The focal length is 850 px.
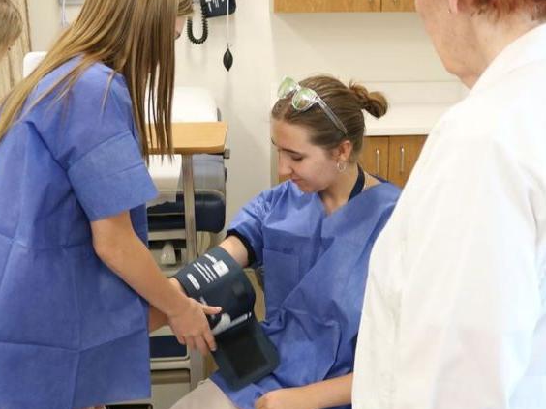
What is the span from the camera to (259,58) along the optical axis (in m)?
3.78

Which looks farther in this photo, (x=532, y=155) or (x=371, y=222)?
(x=371, y=222)

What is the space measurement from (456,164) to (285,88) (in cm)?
101

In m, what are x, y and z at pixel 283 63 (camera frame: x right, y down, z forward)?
(0.05, -0.63, 3.80)

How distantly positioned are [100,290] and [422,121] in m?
2.25

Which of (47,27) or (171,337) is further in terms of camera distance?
(47,27)

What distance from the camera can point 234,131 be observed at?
12.7 ft

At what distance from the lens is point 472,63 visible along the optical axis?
3.19ft

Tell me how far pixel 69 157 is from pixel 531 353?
780mm

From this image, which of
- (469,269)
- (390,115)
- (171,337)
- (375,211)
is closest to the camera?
(469,269)

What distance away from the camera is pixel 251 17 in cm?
372

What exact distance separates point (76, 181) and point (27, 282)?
0.20m

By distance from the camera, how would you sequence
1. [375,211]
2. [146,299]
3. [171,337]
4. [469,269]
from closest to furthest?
1. [469,269]
2. [146,299]
3. [375,211]
4. [171,337]

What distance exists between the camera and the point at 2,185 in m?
1.41

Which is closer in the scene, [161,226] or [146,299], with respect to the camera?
[146,299]

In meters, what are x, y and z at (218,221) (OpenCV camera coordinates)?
(-0.17, 0.06, 2.68)

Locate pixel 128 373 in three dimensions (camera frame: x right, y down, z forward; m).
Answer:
(-0.26, 0.31, 1.53)

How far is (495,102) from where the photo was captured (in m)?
0.89

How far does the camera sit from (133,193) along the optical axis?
138 centimetres

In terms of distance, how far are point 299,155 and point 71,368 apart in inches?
26.3

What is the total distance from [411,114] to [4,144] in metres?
2.49

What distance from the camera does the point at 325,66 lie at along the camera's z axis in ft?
12.6

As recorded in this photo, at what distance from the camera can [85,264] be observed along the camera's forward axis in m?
1.45
